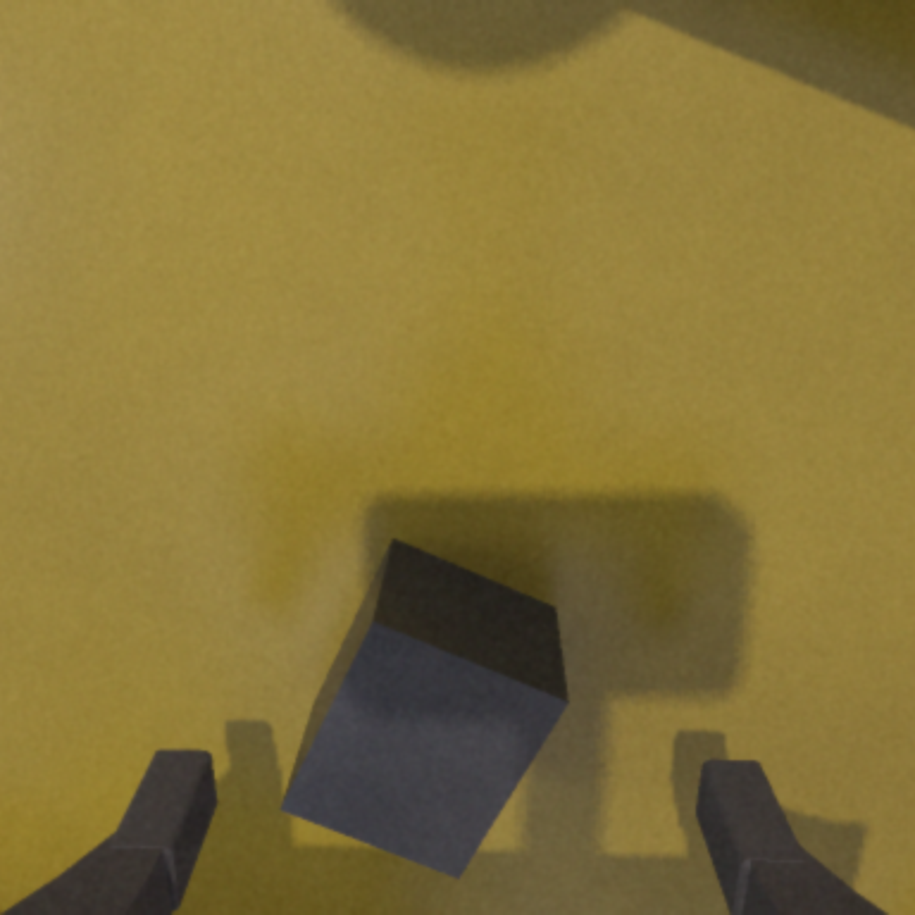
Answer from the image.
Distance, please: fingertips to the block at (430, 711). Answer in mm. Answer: 14 millimeters
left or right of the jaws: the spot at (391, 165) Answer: left
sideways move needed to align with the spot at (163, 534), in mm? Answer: 54 millimeters left
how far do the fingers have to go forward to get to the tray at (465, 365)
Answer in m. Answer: 0.028 meters
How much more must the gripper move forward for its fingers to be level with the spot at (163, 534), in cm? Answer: 3.0 centimeters
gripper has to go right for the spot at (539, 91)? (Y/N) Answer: Y
